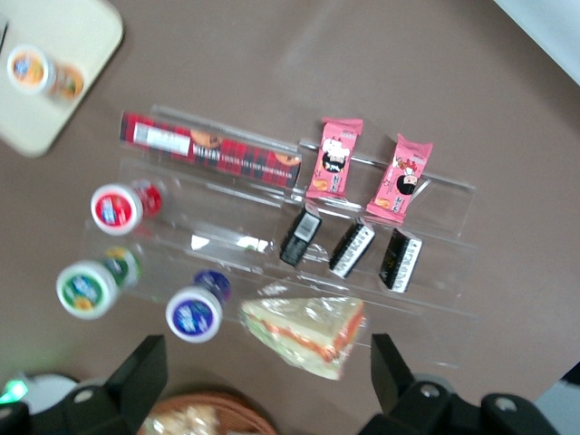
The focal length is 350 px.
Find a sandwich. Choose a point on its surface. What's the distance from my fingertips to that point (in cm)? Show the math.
Where the fingertips would meet: pixel (272, 338), depth ≈ 15.5 cm
Sandwich: pixel (303, 333), depth ≈ 37.3 cm
Ahead = object depth − fingertip depth = 37.3 − 15.5 = 21.8 cm
Right of the fingertips ≈ 2.0 cm
Down from the fingertips ≈ 7.1 cm
Total distance = √(ahead² + right² + down²) = √(21.8² + 2.0² + 7.1²) = 23.0 cm
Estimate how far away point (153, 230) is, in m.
0.571
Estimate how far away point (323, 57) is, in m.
0.539
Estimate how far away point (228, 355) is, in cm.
63.0
